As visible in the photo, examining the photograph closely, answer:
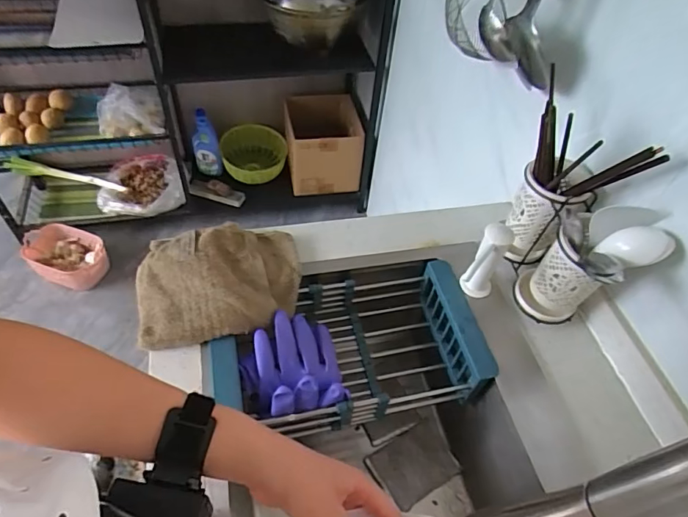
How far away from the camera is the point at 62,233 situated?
1.505 meters

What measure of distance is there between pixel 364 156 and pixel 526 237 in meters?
0.976

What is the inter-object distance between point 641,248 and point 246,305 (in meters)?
0.469

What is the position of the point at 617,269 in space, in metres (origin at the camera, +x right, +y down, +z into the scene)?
(0.288, 0.012, 0.497)

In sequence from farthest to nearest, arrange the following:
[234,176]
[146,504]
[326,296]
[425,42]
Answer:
[234,176] → [425,42] → [326,296] → [146,504]

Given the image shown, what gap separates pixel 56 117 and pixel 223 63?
54.2 cm

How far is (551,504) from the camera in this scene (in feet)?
0.754

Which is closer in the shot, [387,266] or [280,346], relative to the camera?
[280,346]

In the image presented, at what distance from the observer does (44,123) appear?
142.6cm

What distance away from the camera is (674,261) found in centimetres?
53.7

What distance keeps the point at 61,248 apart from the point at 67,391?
1.365m

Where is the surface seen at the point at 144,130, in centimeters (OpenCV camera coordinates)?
(-60.1, -38.5, 141.4)

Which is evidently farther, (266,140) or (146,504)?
(266,140)

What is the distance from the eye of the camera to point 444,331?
2.269ft

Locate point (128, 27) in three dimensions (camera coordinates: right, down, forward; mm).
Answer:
(-639, -686, 1397)

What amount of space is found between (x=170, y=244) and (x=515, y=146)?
1.002m

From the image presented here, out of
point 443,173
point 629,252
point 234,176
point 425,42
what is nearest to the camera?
point 629,252

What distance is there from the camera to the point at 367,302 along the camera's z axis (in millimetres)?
731

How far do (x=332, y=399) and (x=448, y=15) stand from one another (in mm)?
618

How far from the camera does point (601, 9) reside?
1.878ft

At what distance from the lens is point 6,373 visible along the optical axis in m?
0.320

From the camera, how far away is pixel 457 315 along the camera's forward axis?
2.152ft

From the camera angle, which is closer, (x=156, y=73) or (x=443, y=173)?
(x=156, y=73)
